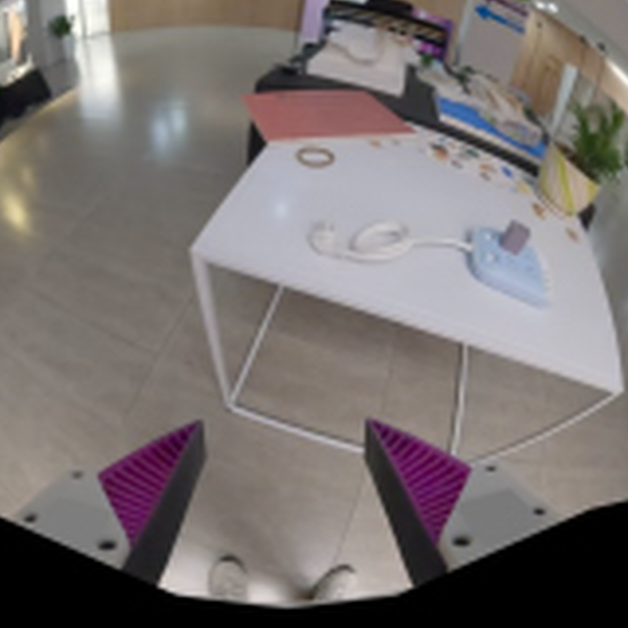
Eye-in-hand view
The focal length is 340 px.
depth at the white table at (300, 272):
45 cm.
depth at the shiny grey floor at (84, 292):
125 cm.
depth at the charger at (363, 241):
48 cm.
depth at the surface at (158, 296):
131 cm.
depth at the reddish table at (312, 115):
69 cm.
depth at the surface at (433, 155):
70 cm.
